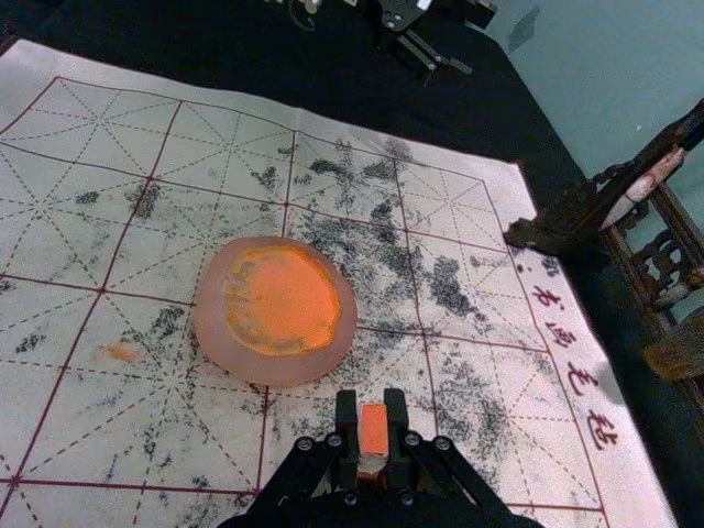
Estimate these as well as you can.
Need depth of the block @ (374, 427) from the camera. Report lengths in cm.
15.0
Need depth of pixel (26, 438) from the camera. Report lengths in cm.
19.0
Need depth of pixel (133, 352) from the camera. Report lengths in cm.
22.6
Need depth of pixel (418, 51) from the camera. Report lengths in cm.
31.4
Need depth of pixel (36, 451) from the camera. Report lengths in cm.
18.7
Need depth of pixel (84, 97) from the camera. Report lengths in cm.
34.3
